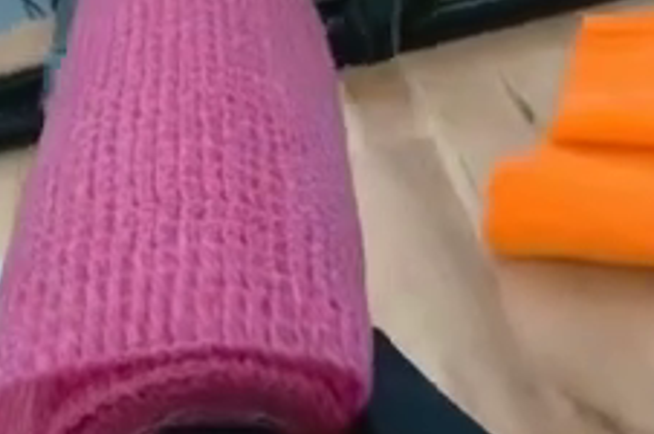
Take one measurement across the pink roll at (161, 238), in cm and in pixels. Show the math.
Physical size ~ 3.8 cm
Edges: (22, 206), (363, 284)
Apparent size = sqrt((363 - 22)**2 + (284 - 206)**2) = 350 px
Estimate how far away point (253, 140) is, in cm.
10.4
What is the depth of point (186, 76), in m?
0.111
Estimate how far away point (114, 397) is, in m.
0.081
